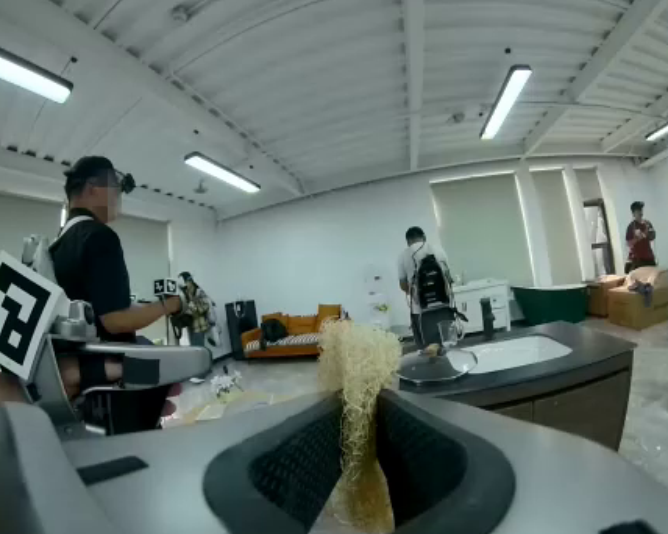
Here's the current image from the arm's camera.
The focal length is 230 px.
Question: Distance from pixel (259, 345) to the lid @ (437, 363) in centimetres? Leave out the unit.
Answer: 327

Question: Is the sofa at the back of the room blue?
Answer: No, the sofa at the back is orange.

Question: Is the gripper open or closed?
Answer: Closed around an object.

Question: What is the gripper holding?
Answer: It is holding a bundle of pale yellow, stringy fibres.

